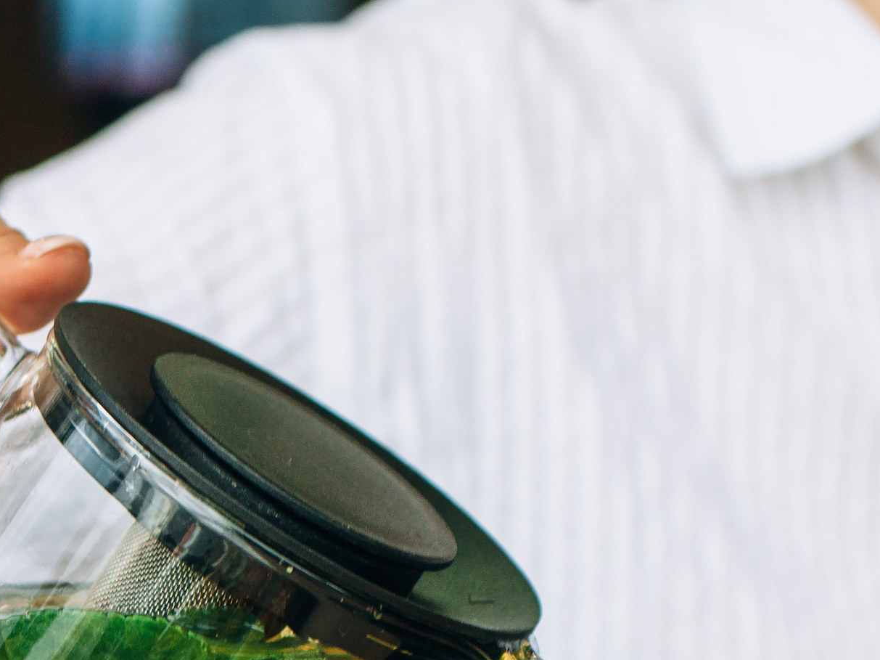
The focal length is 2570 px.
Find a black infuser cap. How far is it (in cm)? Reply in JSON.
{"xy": [294, 472], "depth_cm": 46.9}
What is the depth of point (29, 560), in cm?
47.9
